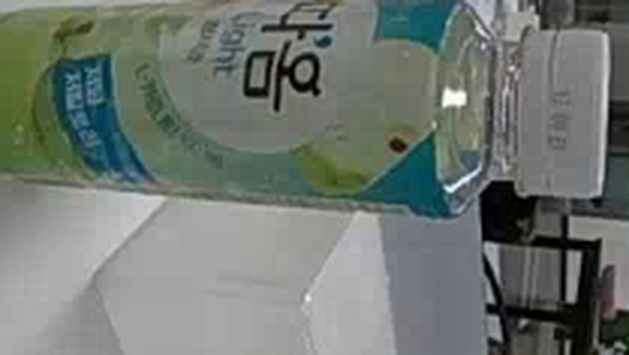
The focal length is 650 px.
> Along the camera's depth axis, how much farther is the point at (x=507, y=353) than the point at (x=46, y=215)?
1.537 metres
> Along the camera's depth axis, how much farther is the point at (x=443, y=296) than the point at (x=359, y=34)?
0.376 metres
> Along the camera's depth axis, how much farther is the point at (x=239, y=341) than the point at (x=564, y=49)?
0.097 metres
